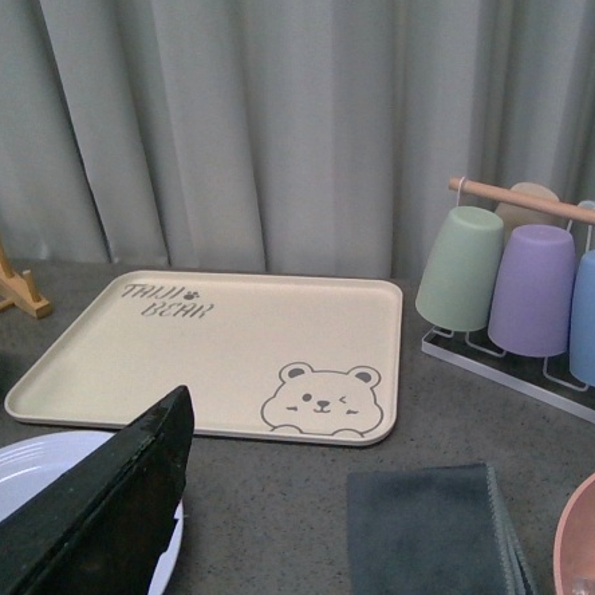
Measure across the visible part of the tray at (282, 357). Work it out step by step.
Actual span ≈ 38.0 cm
Opposite edges: (53, 345), (397, 364)
Span in pixels = √((397 - 53)² + (364 - 345)²) = 345 px
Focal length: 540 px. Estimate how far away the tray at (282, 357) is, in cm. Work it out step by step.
Distance = focal length × actual span / span in pixels = 540 × 38.0 / 345 = 59.5 cm
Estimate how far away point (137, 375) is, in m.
0.55
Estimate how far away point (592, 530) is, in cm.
33.7
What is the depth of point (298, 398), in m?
0.52
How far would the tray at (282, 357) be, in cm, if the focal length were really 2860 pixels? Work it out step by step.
Distance = focal length × actual span / span in pixels = 2860 × 38.0 / 345 = 315.0 cm
